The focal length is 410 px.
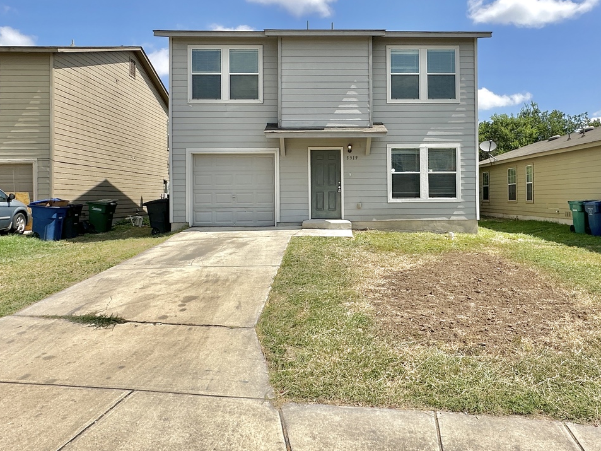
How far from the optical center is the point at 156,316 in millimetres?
4800

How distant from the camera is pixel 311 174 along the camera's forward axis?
1102 cm

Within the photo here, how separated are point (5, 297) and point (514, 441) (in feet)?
19.3

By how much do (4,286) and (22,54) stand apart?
353 inches

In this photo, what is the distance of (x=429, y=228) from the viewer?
10784mm

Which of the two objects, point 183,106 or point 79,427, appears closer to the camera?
point 79,427

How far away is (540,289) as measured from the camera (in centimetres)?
526

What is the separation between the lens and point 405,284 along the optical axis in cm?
556

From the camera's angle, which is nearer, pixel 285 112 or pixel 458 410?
pixel 458 410

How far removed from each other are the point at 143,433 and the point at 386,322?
2.43 metres

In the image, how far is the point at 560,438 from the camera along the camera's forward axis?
2491 millimetres

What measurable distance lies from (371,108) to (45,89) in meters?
9.34

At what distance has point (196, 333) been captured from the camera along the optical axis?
4289 mm

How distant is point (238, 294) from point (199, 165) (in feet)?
21.7

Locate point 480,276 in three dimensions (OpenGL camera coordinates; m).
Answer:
(2.71, -0.75, -5.94)

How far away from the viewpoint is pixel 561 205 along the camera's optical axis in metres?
13.9

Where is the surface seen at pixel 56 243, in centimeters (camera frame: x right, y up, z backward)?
(-572, -36, -1022)

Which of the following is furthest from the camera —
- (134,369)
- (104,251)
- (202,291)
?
(104,251)

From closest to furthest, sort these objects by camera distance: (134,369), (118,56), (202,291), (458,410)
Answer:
(458,410), (134,369), (202,291), (118,56)

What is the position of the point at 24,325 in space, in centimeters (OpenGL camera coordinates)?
(-287, -102, -464)

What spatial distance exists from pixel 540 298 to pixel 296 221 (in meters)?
6.96

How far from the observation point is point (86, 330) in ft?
14.5
